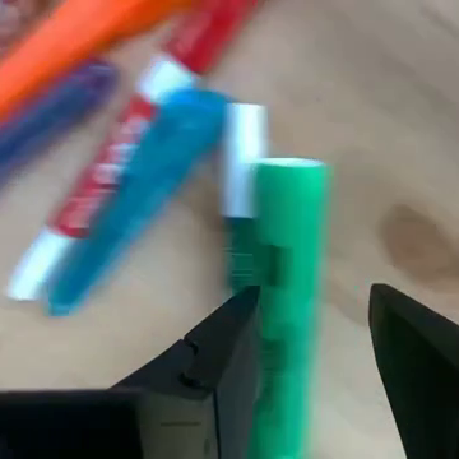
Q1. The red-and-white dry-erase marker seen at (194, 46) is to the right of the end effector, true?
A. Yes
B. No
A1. B

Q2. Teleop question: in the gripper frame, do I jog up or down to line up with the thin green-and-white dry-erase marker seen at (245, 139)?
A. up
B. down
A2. A

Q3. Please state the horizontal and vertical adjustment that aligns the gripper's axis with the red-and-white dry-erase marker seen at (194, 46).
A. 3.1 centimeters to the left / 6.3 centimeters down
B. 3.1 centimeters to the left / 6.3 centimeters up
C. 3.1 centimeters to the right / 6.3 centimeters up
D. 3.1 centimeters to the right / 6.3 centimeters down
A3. B

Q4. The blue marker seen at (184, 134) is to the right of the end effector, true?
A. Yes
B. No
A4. B

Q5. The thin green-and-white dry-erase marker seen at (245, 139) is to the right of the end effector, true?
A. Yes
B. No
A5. B

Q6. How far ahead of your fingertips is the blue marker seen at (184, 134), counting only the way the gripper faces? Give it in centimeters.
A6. 1.8 centimeters

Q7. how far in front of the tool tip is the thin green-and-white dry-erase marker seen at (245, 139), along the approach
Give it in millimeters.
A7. 19 millimeters

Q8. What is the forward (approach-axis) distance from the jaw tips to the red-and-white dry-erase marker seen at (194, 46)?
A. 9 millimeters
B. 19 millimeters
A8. B

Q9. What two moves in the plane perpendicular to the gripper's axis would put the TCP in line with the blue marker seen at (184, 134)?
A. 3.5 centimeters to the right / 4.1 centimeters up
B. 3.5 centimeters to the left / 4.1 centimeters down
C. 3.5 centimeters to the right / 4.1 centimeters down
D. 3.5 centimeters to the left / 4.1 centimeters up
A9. D

